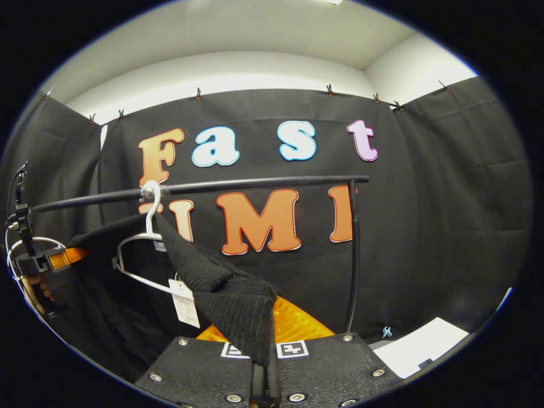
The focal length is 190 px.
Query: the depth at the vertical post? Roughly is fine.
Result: About 16 in from the camera.
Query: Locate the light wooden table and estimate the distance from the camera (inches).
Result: I don't see the light wooden table anywhere in the frame.
